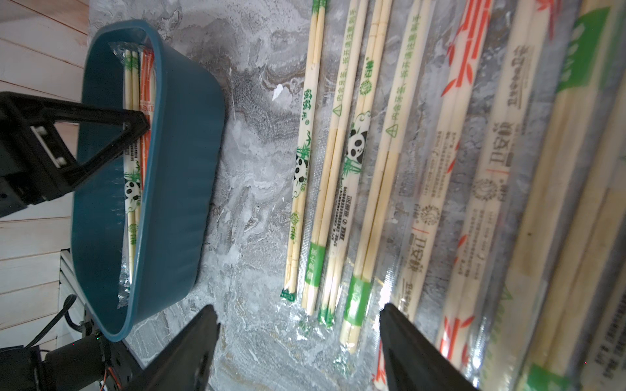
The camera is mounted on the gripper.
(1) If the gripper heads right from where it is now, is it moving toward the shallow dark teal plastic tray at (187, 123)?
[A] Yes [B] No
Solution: B
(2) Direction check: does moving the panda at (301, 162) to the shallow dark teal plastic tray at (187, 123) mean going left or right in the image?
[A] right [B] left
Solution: B
